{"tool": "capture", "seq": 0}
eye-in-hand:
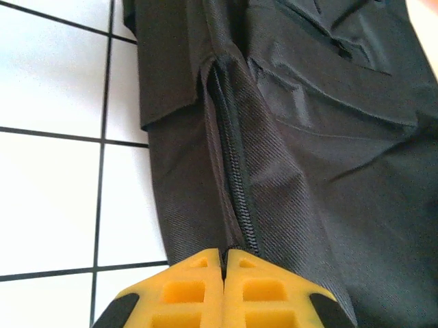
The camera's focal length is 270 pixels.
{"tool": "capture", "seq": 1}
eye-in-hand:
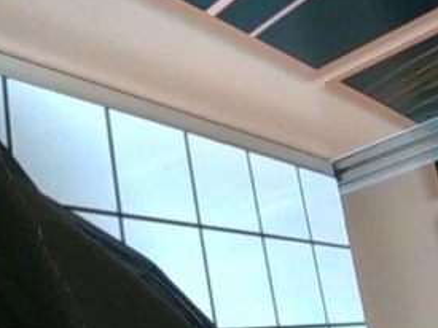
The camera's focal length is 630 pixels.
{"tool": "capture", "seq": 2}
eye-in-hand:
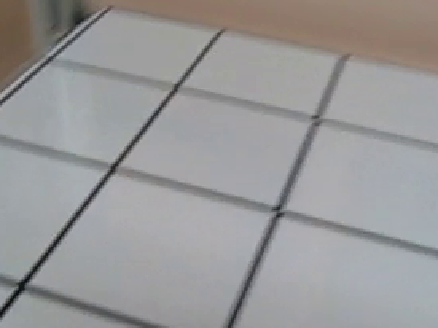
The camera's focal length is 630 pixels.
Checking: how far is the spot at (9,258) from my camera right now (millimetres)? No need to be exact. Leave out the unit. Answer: 306
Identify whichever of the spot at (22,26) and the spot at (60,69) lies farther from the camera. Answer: spot at (22,26)
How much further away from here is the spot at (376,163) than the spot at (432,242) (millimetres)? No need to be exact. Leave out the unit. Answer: 56
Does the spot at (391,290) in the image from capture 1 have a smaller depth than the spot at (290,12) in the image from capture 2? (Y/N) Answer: N
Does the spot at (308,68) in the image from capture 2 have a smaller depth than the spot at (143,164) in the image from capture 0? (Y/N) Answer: N
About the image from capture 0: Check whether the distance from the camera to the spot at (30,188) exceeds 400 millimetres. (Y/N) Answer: N
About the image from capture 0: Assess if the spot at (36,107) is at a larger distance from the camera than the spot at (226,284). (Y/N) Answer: Y
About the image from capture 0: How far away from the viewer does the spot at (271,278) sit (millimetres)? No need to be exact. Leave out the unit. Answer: 72
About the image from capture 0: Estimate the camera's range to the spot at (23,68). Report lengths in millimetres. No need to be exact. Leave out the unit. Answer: 204
